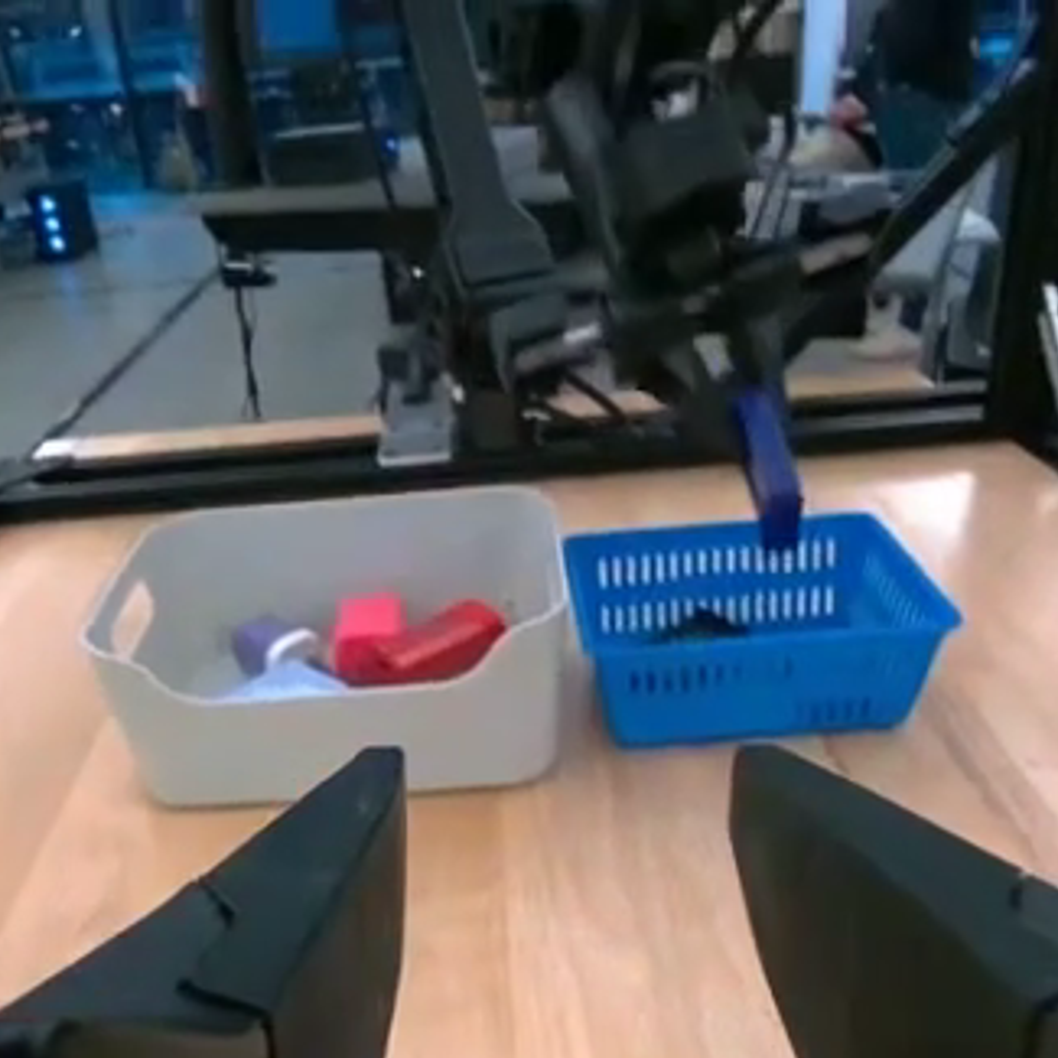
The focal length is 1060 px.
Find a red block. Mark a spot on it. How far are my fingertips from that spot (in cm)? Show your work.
Where the fingertips would meet: at (565, 781), depth ≈ 11.0 cm
Red block: at (434, 652), depth ≈ 45.7 cm
Forward = object depth − fingertip depth = 45.7 − 11.0 = 34.7 cm
Right of the fingertips ≈ -2.4 cm
Down from the fingertips ≈ 0.5 cm
Distance = √(forward² + right² + down²) = √(34.7² + (-2.4)² + 0.5²) = 34.8 cm
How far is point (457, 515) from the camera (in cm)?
51.4
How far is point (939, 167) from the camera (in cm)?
65.1
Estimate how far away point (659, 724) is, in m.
0.448
